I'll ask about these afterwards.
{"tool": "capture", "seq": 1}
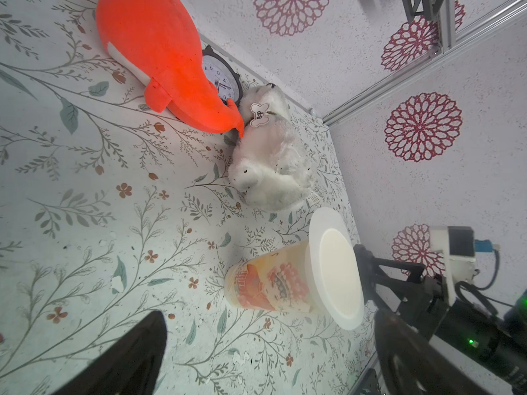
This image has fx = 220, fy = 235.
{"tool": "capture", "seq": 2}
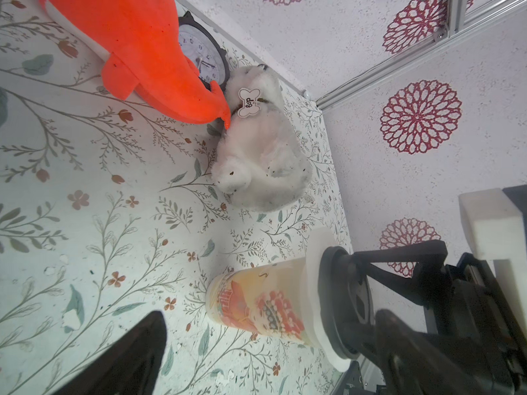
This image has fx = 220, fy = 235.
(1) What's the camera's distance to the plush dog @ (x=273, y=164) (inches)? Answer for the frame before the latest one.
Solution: 12.8 in
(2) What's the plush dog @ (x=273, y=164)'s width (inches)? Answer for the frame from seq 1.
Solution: 4.5 in
